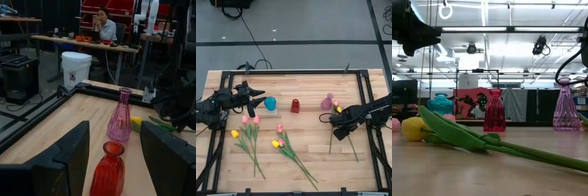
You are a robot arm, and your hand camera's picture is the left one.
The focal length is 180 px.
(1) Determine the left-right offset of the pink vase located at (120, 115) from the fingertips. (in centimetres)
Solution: right 4 cm
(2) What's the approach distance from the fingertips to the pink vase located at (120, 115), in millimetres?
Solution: 342 mm
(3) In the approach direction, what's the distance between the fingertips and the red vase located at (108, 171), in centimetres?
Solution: 15 cm
